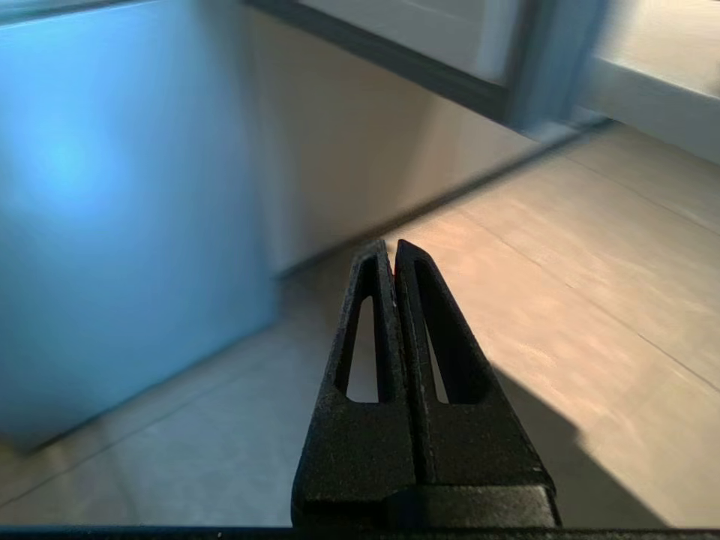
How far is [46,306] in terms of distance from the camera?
2.652ft

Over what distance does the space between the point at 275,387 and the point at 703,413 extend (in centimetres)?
99.9

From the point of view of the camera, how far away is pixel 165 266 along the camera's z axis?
36.26 inches

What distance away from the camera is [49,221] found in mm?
733

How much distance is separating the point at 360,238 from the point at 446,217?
35.9cm

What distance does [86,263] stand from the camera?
2.662ft

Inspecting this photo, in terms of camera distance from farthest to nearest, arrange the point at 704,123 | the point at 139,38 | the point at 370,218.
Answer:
the point at 370,218
the point at 139,38
the point at 704,123

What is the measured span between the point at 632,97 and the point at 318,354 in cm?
93.5

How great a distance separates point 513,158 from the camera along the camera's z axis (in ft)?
5.627

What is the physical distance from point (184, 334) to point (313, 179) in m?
0.461

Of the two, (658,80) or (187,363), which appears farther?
(187,363)

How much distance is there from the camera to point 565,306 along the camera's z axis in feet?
4.467

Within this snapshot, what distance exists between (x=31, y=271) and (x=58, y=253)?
4.9 centimetres

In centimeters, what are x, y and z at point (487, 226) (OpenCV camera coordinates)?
(41.2, -14.1, 159.8)

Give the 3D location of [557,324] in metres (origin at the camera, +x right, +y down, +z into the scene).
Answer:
(0.528, 0.146, 1.310)

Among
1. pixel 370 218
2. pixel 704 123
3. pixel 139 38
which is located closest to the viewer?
pixel 704 123

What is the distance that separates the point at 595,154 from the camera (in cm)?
196.4

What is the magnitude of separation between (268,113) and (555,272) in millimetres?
964

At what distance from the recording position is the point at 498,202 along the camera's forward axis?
1.704 meters

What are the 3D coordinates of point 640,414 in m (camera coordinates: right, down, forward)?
(0.645, 0.334, 1.123)

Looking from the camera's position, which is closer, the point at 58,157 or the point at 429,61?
the point at 429,61

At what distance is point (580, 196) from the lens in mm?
1745

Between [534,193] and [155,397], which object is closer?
[155,397]
